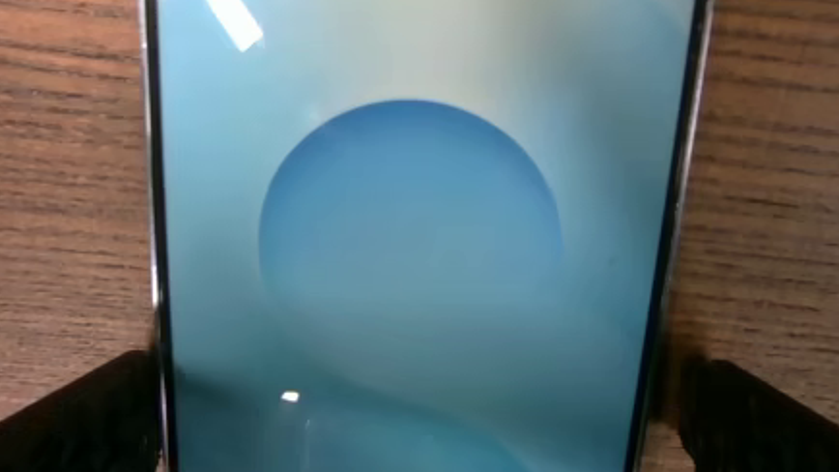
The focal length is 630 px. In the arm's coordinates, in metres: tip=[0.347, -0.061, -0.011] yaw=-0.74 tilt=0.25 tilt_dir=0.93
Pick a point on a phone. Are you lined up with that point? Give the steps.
Phone: pixel (422, 39)
Where the gripper would land: (428, 387)
Offset right in the image: about 0.000 m
Offset up in the image: about 0.052 m
Image right, in the arm's axes = (cos(yaw), sin(yaw)) = (cos(-0.74), sin(-0.74)) = (0.738, -0.674)
Image up, in the arm's axes = (-sin(yaw), cos(yaw)) = (0.674, 0.738)
Move = offset right * image right + offset up * image up = 0.000 * (0.738, -0.674) + 0.052 * (0.674, 0.738) = (0.035, 0.038) m
Target = tip + move = (0.347, -0.061) + (0.035, 0.038) = (0.382, -0.023) m
Distance to move = sqrt(0.035^2 + 0.038^2) = 0.052 m
Lined up (within 0.02 m)? 0.052 >= 0.02, so no
